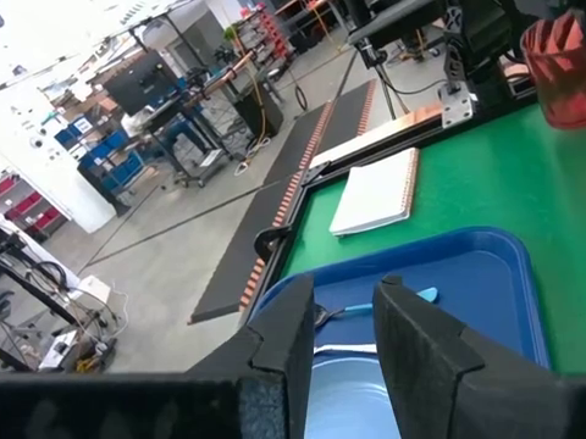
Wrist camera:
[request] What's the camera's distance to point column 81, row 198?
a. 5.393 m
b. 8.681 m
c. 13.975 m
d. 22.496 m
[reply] a.
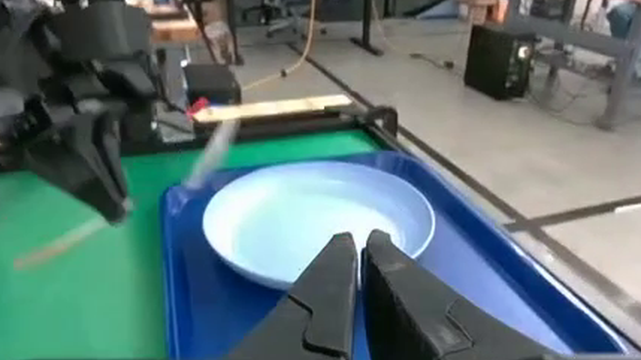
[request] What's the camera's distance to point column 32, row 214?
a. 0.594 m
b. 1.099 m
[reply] a.
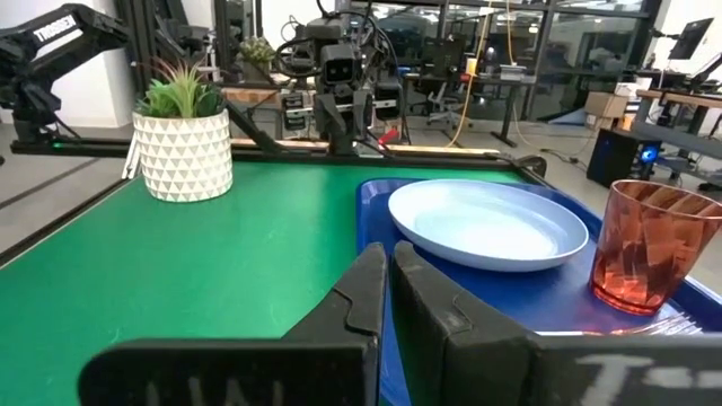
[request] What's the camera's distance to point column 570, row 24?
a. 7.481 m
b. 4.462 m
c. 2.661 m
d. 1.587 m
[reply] b.
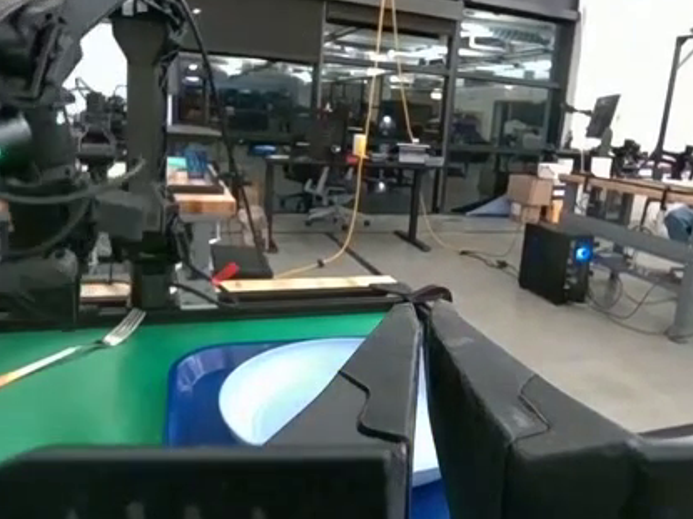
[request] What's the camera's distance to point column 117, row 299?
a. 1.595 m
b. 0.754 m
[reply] b.
